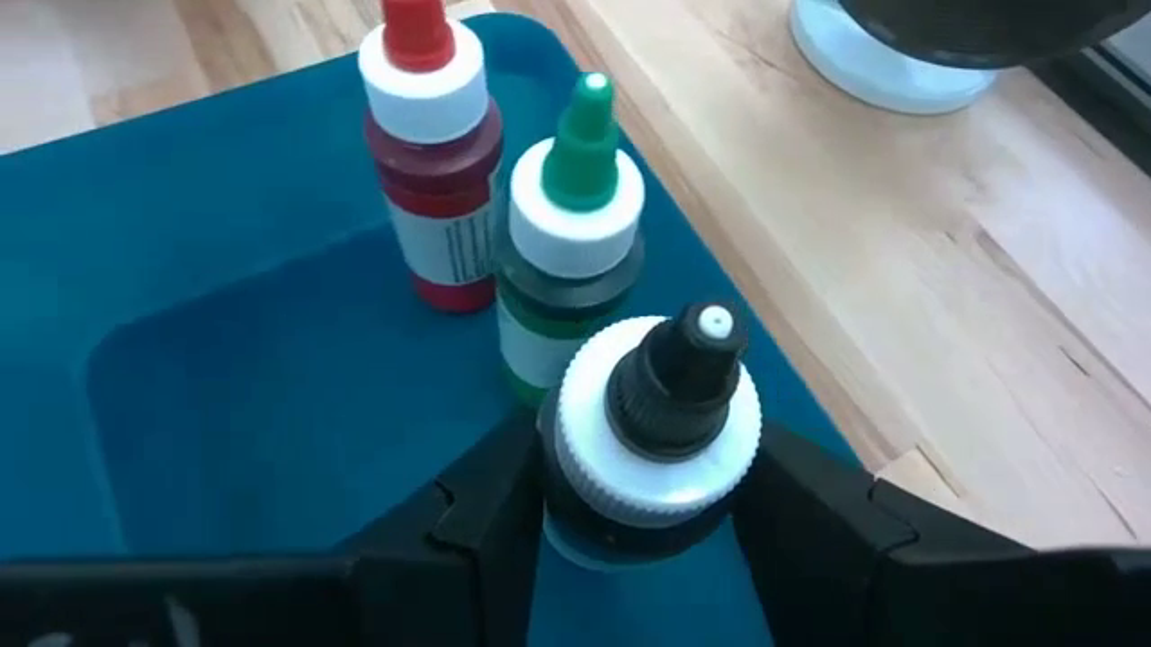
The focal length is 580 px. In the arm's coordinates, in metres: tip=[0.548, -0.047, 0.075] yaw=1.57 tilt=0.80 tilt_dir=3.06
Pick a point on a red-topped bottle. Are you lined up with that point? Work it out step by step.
Red-topped bottle: pixel (425, 153)
Spot straight below the gripper: (633, 426)
Error right in the image ≈ -0.046 m
Error up in the image ≈ 0.064 m
Image right, in the arm's axes = (cos(yaw), sin(yaw)) = (cos(1.57), sin(1.57)) = (0.001, 1.000)
Image up, in the arm's axes = (-sin(yaw), cos(yaw)) = (-1.000, 0.001)
Move = error right × image right + error up × image up = -0.046 × (0.001, 1.000) + 0.064 × (-1.000, 0.001) = (-0.064, -0.046) m
Goal = tip + move = (0.548, -0.047) + (-0.064, -0.046) = (0.484, -0.093) m
Distance to move = √((-0.064)² + (-0.046)²) = 0.079 m
Lined up (within 0.02 m)? 0.079 ≥ 0.02, so no
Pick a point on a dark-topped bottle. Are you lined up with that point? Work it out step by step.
Dark-topped bottle: pixel (657, 417)
Spot straight below the gripper: (633, 426)
Error right in the image ≈ -0.003 m
Error up in the image ≈ -0.008 m
Image right, in the arm's axes = (cos(yaw), sin(yaw)) = (cos(1.57), sin(1.57)) = (0.001, 1.000)
Image up, in the arm's axes = (-sin(yaw), cos(yaw)) = (-1.000, 0.001)
Move = error right × image right + error up × image up = -0.003 × (0.001, 1.000) + (-0.008) × (-1.000, 0.001) = (0.008, -0.003) m
Goal = tip + move = (0.548, -0.047) + (0.008, -0.003) = (0.556, -0.050) m
Distance to move = √(0.008² + (-0.003)²) = 0.009 m
Lined up (within 0.02 m)? 0.009 < 0.02, so yes
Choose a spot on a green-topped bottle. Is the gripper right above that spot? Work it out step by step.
Green-topped bottle: pixel (576, 225)
Spot straight below the gripper: (633, 426)
Error right in the image ≈ -0.012 m
Error up in the image ≈ 0.035 m
Image right, in the arm's axes = (cos(yaw), sin(yaw)) = (cos(1.57), sin(1.57)) = (0.001, 1.000)
Image up, in the arm's axes = (-sin(yaw), cos(yaw)) = (-1.000, 0.001)
Move = error right × image right + error up × image up = -0.012 × (0.001, 1.000) + 0.035 × (-1.000, 0.001) = (-0.035, -0.012) m
Goal = tip + move = (0.548, -0.047) + (-0.035, -0.012) = (0.513, -0.059) m
Distance to move = √((-0.035)² + (-0.012)²) = 0.037 m
Lined up (within 0.02 m)? 0.037 ≥ 0.02, so no
